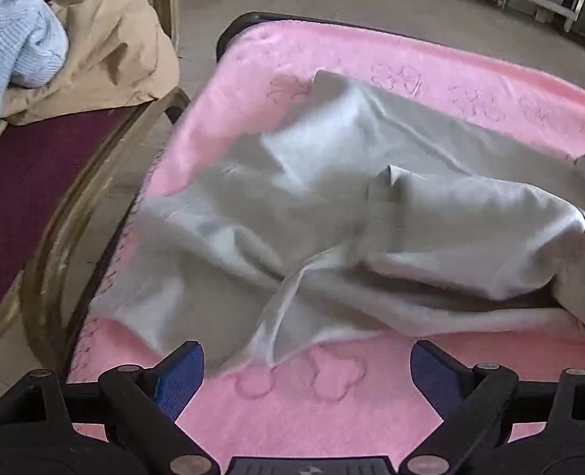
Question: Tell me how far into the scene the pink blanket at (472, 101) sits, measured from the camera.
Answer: 40 centimeters

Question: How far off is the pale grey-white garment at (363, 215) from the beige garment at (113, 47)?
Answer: 23 centimeters

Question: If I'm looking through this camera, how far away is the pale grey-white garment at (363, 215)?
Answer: 27 centimeters

